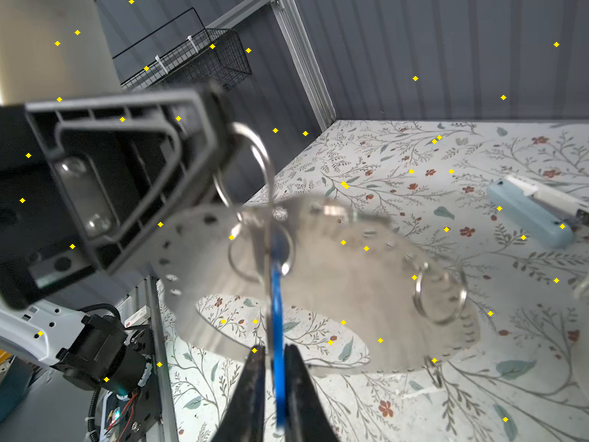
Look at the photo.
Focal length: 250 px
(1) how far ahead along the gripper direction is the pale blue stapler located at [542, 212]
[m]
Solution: Around 0.189 meters
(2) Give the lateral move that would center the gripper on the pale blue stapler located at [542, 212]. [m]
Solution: 0.306 meters right
